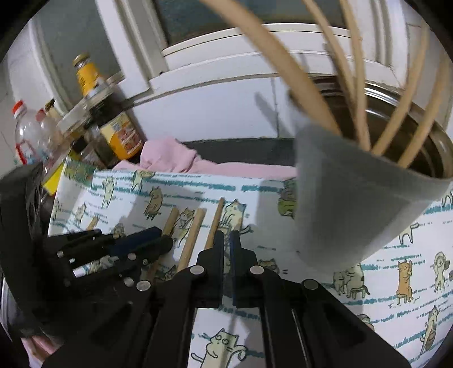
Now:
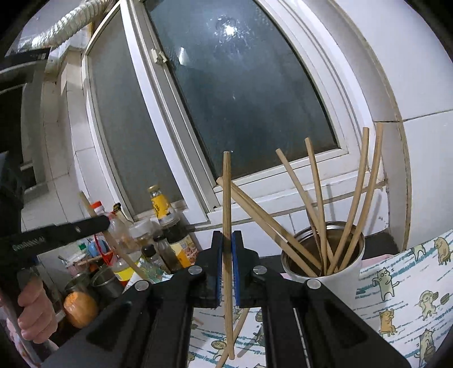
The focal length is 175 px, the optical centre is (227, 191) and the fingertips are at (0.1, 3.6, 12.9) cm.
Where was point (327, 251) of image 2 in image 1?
[365, 134]
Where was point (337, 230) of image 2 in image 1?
[382, 102]
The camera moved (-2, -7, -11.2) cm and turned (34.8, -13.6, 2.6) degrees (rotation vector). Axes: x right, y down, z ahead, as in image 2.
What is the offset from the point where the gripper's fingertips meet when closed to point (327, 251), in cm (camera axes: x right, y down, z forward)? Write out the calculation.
In image 1: (365, 134)
Lens distortion: large, but it has little effect on this depth
Without the rotation = (365, 134) rotated by (-34.8, 13.6, -2.6) degrees = (443, 235)
Shift in x = 443 - 327 = 116 px
Pixels from centre = 443 - 227 = 216 px
Depth = (focal length * move right - pixels from centre * move ahead) / shift = (175 * (-2) - 216 * (-11.2)) / 116 = (-350 - (-2419.2)) / 116 = 2069.2 / 116 = 17.8 cm
Right of the camera: about 12.2 cm
Down from the camera: about 7.4 cm
From the fingertips = (right, down, depth) - fingertips = (12.2, 7.4, 17.8) - (0.1, 3.6, 12.9) = (12.1, 3.8, 4.9) cm
Is that point where the fingertips would close? no
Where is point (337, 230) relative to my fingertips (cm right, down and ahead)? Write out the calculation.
In image 1: (382, 102)
Lens distortion: too large to triangulate
Depth by eye: about 18.1 cm
Right of the camera: about 13.6 cm
Down from the camera: about 4.9 cm
From the fingertips = (right, down, depth) - fingertips = (13.6, 4.9, 18.1) - (0.1, 3.6, 12.9) = (13.5, 1.3, 5.2) cm
Is that point where the fingertips would close? no
